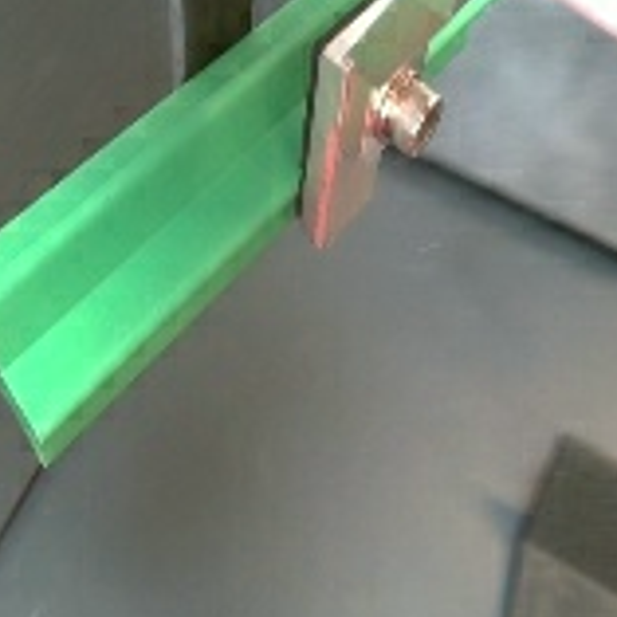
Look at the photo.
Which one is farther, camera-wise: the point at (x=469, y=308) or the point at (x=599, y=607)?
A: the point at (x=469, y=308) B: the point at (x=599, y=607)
A
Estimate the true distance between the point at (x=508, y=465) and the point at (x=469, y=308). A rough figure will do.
3 inches
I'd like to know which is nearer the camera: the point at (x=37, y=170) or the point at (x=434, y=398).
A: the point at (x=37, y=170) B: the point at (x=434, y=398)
A
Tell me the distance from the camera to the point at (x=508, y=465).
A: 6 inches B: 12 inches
B
